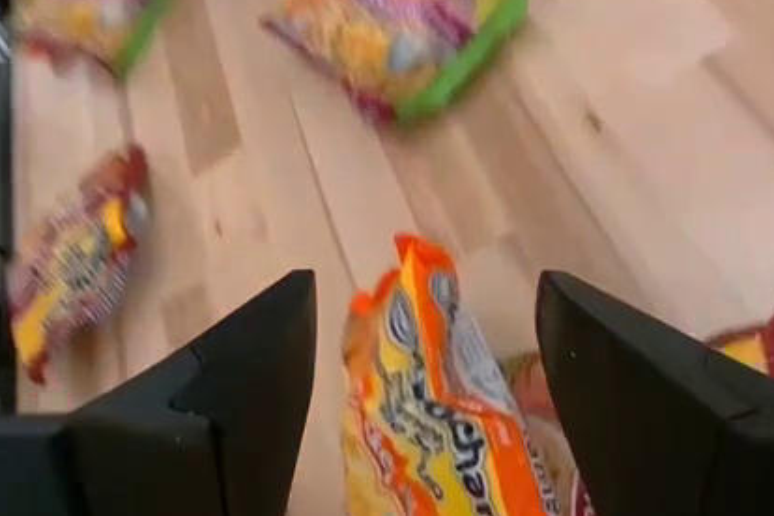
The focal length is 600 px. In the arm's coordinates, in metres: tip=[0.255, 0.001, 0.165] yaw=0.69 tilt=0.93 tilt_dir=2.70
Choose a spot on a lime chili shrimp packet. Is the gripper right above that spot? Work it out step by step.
Lime chili shrimp packet: at (401, 14)
Going straight down, the gripper lands at: (611, 404)
Gap right in the image ≈ -0.071 m
Gap up in the image ≈ 0.208 m
Image right, in the arm's axes = (cos(yaw), sin(yaw)) = (cos(0.69), sin(0.69)) = (0.771, 0.637)
Image up, in the arm's axes = (-sin(yaw), cos(yaw)) = (-0.637, 0.771)
Move = gap right * image right + gap up * image up = -0.071 * (0.771, 0.637) + 0.208 * (-0.637, 0.771) = (-0.187, 0.115) m
Goal = tip + move = (0.255, 0.001) + (-0.187, 0.115) = (0.068, 0.116) m
Length of the move = sqrt((-0.187)^2 + 0.115^2) = 0.220 m
Lined up (within 0.02 m)? 0.220 >= 0.02, so no
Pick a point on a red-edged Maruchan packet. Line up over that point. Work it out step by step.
Red-edged Maruchan packet: at (70, 268)
Going straight down, the gripper lands at: (611, 404)
Gap right in the image ≈ -0.314 m
Gap up in the image ≈ 0.097 m
Image right, in the arm's axes = (cos(yaw), sin(yaw)) = (cos(0.69), sin(0.69)) = (0.771, 0.637)
Image up, in the arm's axes = (-sin(yaw), cos(yaw)) = (-0.637, 0.771)
Move = gap right * image right + gap up * image up = -0.314 * (0.771, 0.637) + 0.097 * (-0.637, 0.771) = (-0.304, -0.125) m
Goal = tip + move = (0.255, 0.001) + (-0.304, -0.125) = (-0.049, -0.124) m
Length of the move = sqrt((-0.304)^2 + (-0.125)^2) = 0.329 m
Lined up before moving (within 0.02 m)? 0.329 >= 0.02, so no
